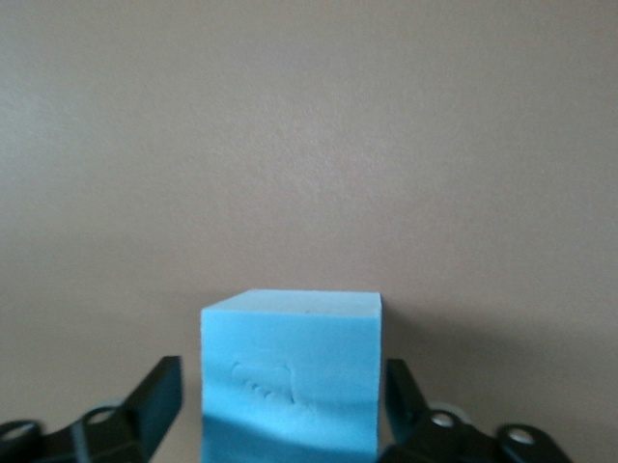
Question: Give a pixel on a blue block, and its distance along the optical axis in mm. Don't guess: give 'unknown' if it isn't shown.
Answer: (x=290, y=370), 121 mm

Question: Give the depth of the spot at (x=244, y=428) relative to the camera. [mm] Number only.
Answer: 124

